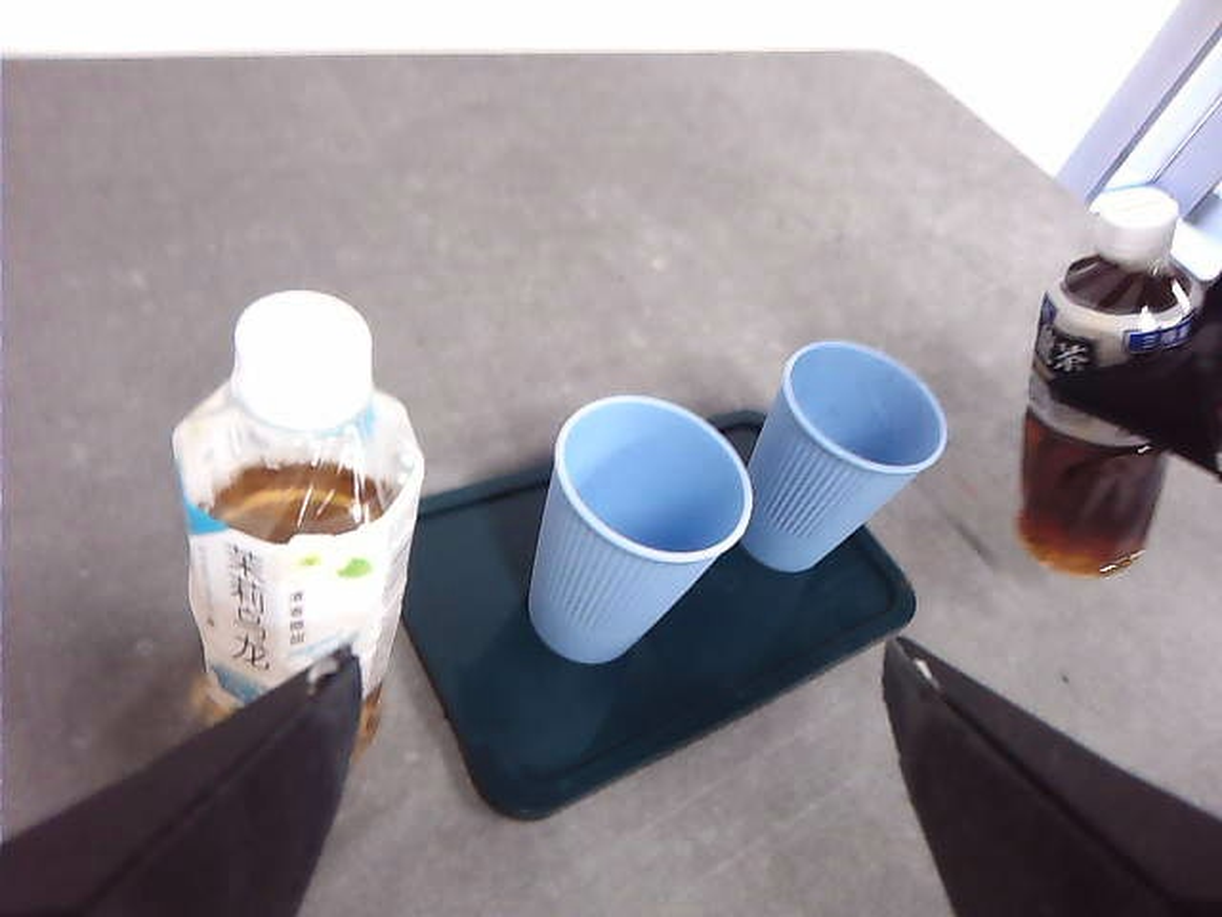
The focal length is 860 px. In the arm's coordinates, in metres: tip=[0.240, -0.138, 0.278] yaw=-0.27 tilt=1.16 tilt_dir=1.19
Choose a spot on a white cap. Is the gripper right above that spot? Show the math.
White cap: at (302, 348)
Spot straight below the gripper: below the image
Offset right in the image ≈ -0.072 m
Offset up in the image ≈ 0.103 m
Image right, in the arm's axes = (cos(yaw), sin(yaw)) = (cos(-0.27), sin(-0.27)) = (0.964, -0.267)
Image up, in the arm's axes = (-sin(yaw), cos(yaw)) = (0.267, 0.964)
Move = offset right × image right + offset up × image up = -0.072 × (0.964, -0.267) + 0.103 × (0.267, 0.964) = (-0.042, 0.119) m
Target = tip + move = (0.240, -0.138) + (-0.042, 0.119) = (0.198, -0.019) m
Length of the move = √((-0.042)² + 0.119²) = 0.126 m
Lined up (within 0.02 m)? 0.126 ≥ 0.02, so no
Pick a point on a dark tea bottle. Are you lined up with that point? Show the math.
Dark tea bottle: at (1121, 304)
Spot straight below the gripper: below the image
Offset right in the image ≈ 0.244 m
Offset up in the image ≈ 0.261 m
Image right, in the arm's axes = (cos(yaw), sin(yaw)) = (cos(-0.27), sin(-0.27)) = (0.964, -0.267)
Image up, in the arm's axes = (-sin(yaw), cos(yaw)) = (0.267, 0.964)
Move = offset right × image right + offset up × image up = 0.244 × (0.964, -0.267) + 0.261 × (0.267, 0.964) = (0.305, 0.186) m
Target = tip + move = (0.240, -0.138) + (0.305, 0.186) = (0.545, 0.048) m
Length of the move = √(0.305² + 0.186²) = 0.357 m
Lined up (within 0.02 m)? 0.357 ≥ 0.02, so no
